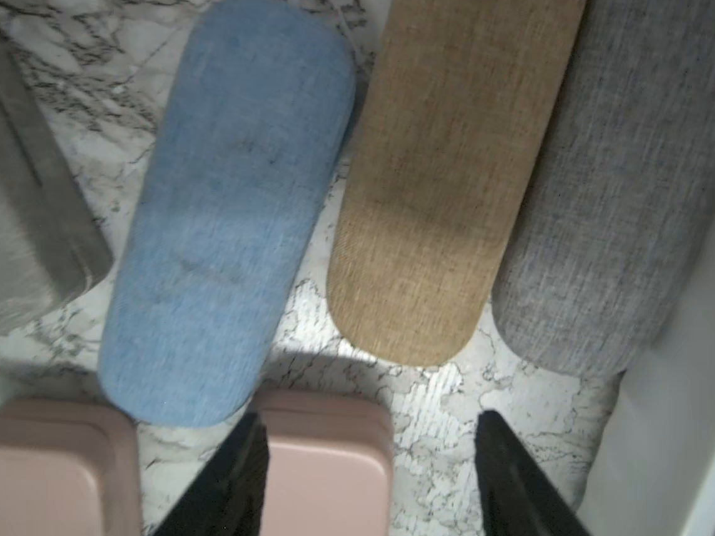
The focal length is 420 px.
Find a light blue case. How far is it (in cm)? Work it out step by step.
Pixel: (251, 134)
Opposite edges: (165, 424), (289, 6)
Apparent span = sqrt((289 - 165)^2 + (424 - 6)^2) = 436 px
Real span ≈ 15.2 cm
Distance = focal length * real span / apparent span = 420 * 15.2 / 436 = 14.6 cm
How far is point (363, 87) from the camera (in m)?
0.17
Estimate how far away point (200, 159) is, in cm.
14.3
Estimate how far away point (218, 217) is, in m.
0.15
